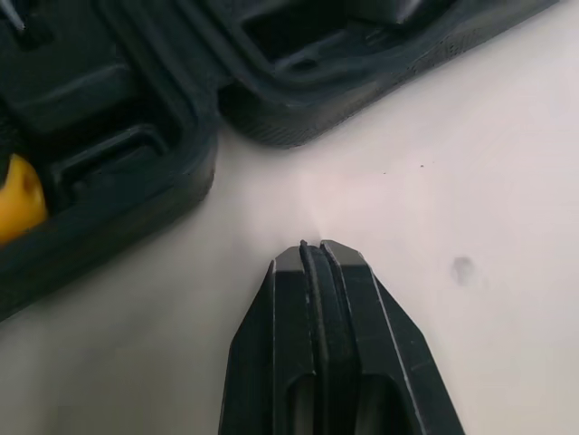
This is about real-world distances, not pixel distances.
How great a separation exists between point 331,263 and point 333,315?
0.051ft

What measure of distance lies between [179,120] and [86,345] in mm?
59

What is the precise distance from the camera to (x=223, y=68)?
0.090m

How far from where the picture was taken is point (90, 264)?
0.082m

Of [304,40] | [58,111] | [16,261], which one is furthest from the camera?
[304,40]

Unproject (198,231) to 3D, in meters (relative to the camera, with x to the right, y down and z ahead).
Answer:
(-0.025, 0.004, 0.100)

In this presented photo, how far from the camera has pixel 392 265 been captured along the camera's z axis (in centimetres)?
10.5

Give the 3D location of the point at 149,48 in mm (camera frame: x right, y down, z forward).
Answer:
(-36, -43, 91)

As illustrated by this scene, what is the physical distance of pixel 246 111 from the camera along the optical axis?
3.71 inches

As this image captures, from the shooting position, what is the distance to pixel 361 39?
11.1cm

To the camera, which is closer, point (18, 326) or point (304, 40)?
point (18, 326)

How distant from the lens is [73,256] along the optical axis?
72mm

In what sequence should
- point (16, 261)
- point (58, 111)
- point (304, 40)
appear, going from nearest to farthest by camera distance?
point (16, 261) < point (58, 111) < point (304, 40)

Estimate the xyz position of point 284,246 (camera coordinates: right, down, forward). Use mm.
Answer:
(-1, 8, 102)

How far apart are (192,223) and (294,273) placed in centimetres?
4.0

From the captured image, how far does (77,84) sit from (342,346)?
0.086 m

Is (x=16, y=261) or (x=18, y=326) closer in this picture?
(x=16, y=261)

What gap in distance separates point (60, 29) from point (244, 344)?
9.1cm

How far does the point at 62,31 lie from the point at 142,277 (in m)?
0.067

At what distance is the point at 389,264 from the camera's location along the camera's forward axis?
10.5 cm

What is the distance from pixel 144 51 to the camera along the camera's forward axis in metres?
0.092

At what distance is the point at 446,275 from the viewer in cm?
10.6
